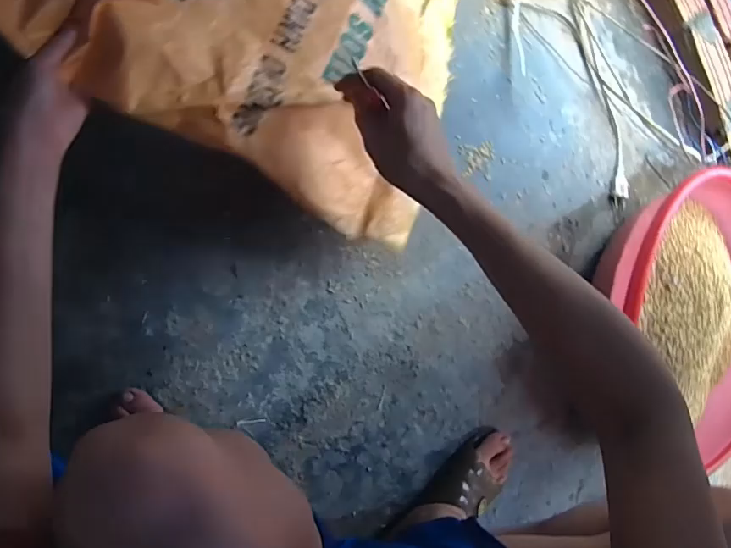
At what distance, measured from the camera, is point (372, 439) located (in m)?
0.609

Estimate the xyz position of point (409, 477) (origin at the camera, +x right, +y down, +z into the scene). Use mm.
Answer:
(60, 261, 632)

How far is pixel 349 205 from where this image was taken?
50.3 cm

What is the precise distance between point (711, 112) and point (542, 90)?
13.53 inches

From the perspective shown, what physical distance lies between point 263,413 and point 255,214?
22.0cm

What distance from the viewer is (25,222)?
0.309m

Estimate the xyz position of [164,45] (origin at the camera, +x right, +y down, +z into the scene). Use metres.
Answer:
(-0.161, -0.184, 0.369)

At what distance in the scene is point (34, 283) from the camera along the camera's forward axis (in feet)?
1.031

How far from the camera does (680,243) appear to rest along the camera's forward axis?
2.133 feet

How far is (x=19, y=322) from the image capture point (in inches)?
11.68

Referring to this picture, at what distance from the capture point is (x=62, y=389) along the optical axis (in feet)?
1.417

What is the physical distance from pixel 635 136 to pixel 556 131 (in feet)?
0.589

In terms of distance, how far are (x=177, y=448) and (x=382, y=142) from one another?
26.8 centimetres

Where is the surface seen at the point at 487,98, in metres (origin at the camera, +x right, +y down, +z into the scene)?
(0.159, -0.220, 0.626)

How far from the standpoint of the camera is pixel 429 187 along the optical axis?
0.368 meters

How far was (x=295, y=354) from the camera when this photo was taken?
569 mm
